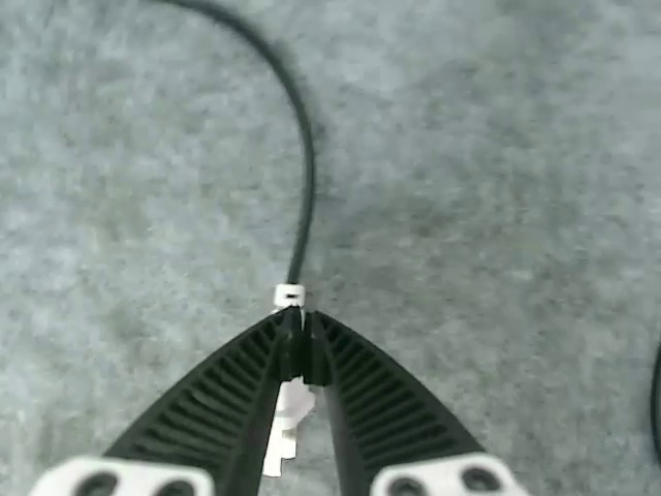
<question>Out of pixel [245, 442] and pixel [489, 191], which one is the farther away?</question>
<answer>pixel [489, 191]</answer>
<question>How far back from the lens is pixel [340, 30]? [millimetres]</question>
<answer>139 millimeters</answer>
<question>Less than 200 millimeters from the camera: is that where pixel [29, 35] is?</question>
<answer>yep</answer>
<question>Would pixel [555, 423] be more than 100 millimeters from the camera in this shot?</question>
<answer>yep</answer>
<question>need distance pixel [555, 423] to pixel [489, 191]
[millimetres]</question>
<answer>81 millimeters</answer>
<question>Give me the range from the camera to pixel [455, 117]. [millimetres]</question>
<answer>144 millimeters</answer>
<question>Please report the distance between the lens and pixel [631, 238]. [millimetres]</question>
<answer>153 millimeters</answer>
